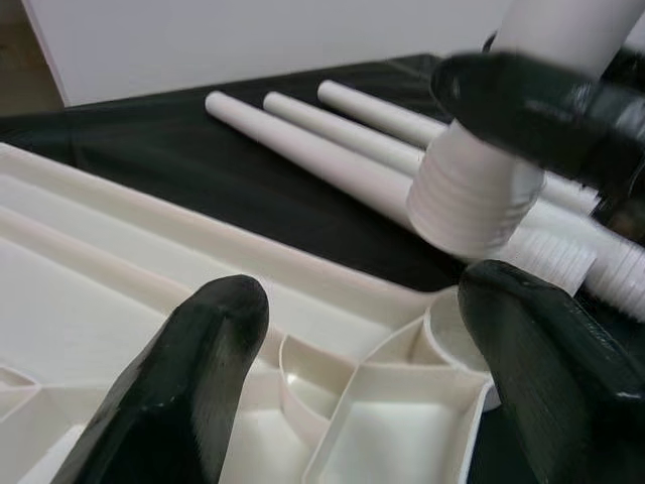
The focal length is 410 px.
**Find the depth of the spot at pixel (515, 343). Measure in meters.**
0.076 meters

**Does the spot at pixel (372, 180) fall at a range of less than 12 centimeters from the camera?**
no

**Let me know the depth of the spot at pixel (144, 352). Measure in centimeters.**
6.8 centimeters

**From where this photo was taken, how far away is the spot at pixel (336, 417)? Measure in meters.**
0.168 meters

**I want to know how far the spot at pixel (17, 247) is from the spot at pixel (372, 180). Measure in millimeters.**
241 millimeters

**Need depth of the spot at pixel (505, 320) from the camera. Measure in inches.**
3.2 inches

